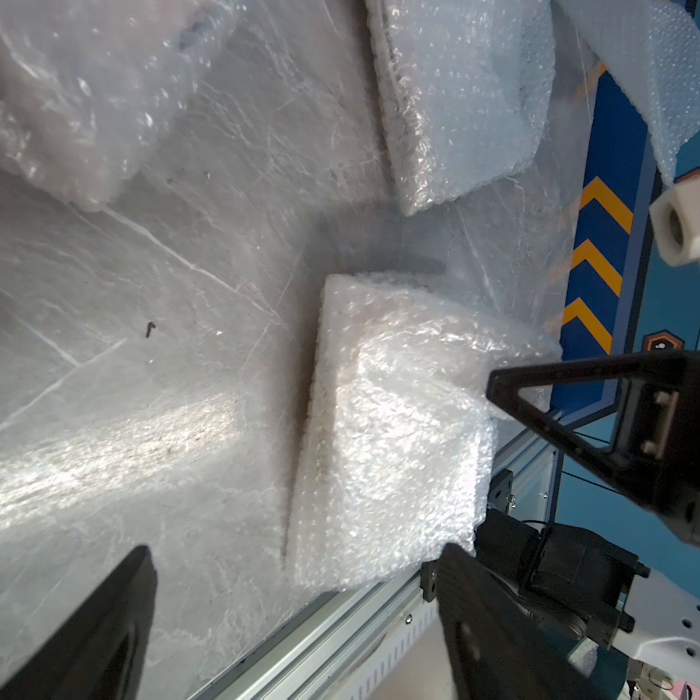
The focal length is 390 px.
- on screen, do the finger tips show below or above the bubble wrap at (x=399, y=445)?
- below
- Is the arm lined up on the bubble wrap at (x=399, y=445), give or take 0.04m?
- no
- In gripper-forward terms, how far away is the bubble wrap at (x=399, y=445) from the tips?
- 117mm
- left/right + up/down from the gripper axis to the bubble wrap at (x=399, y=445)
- right 58mm, down 65mm
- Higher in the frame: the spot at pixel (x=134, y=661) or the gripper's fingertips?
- the gripper's fingertips
